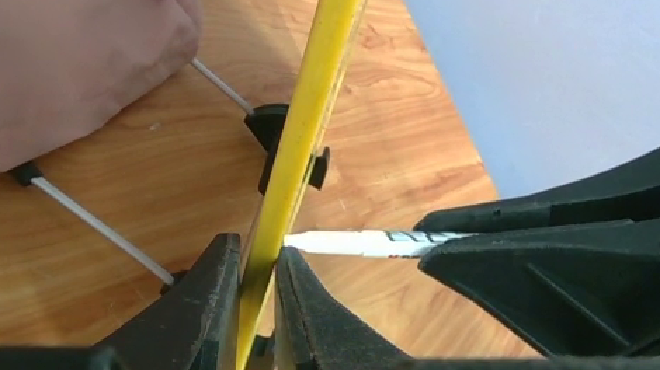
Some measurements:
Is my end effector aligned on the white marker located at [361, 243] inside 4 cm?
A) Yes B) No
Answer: B)
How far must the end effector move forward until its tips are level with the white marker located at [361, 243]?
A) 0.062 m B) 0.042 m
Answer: B)
